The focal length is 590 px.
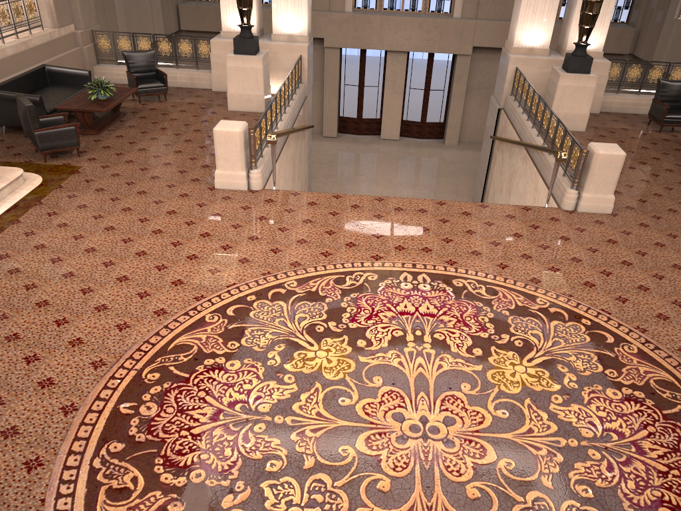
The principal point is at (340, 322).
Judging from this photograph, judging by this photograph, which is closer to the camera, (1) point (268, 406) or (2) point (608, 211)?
(1) point (268, 406)

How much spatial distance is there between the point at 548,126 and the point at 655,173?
1.82m

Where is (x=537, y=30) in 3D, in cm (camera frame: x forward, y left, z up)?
(1132, -381, 565)

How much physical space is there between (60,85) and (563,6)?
14.5 meters

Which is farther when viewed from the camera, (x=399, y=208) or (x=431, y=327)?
(x=399, y=208)

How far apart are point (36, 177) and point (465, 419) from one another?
268 inches

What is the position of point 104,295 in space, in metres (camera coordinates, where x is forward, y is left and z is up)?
(5.71, 2.30, 0.26)

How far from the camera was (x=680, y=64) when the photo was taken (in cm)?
1478

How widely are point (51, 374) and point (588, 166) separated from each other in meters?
6.69

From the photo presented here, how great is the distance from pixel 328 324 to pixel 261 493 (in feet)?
6.55

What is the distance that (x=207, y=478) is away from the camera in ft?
13.0

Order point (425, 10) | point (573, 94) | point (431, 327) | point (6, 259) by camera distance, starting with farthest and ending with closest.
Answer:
1. point (425, 10)
2. point (573, 94)
3. point (6, 259)
4. point (431, 327)

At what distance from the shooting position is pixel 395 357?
16.7 ft

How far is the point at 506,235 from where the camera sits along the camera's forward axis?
7.13 m

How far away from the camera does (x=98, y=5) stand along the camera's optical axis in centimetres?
1266

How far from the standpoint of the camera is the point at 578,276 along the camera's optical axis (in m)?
6.37

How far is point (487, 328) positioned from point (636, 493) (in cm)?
199

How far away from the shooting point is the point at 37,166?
8386 mm

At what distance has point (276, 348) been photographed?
16.9 feet

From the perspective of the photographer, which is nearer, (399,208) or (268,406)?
(268,406)

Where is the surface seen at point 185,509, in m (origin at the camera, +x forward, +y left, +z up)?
(3.74, 0.99, -1.19)

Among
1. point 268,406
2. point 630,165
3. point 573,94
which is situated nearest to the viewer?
point 268,406

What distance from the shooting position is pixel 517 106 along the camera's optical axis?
11.1 meters
